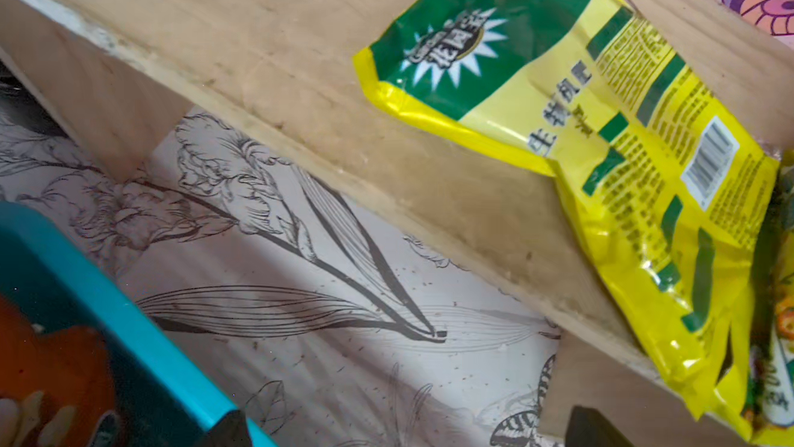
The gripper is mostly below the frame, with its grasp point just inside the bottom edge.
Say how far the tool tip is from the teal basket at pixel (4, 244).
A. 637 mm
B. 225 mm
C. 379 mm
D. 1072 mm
B.
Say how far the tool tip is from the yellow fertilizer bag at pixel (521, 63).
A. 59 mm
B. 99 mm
B.
